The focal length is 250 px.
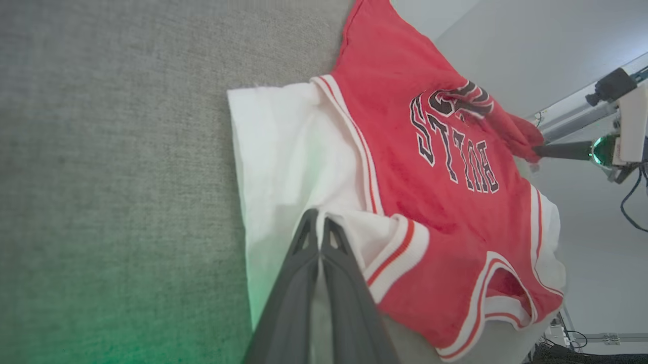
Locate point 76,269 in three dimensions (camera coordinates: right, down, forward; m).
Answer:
(-0.078, 0.030, 0.075)

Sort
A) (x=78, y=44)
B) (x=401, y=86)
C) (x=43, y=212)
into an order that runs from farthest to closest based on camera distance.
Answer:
(x=401, y=86) → (x=78, y=44) → (x=43, y=212)

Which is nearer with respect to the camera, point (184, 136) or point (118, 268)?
point (118, 268)

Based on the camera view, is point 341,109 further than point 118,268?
Yes

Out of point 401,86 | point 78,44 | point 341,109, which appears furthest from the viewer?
point 401,86

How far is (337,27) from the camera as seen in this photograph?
20.6cm

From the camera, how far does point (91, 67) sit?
0.10m

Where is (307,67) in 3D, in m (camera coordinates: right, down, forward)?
(-0.010, -0.071, 0.164)

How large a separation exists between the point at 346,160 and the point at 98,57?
12.1 cm

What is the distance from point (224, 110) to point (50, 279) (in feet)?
0.29

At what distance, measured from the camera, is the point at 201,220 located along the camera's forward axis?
0.323 ft

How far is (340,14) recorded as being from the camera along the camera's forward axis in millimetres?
216

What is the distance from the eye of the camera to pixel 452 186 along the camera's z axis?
0.21 meters

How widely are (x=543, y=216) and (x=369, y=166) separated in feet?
1.03

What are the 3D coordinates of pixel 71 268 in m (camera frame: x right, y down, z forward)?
(-0.079, 0.029, 0.074)

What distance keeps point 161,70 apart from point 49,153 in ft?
0.18

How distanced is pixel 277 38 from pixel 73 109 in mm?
117

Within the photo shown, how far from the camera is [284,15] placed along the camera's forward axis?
6.96 inches

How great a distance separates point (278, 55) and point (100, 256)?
0.441 feet

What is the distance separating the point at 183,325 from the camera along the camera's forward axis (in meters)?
0.09

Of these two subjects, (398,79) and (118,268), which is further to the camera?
(398,79)

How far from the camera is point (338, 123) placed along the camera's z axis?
0.15m

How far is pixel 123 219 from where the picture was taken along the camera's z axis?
85mm
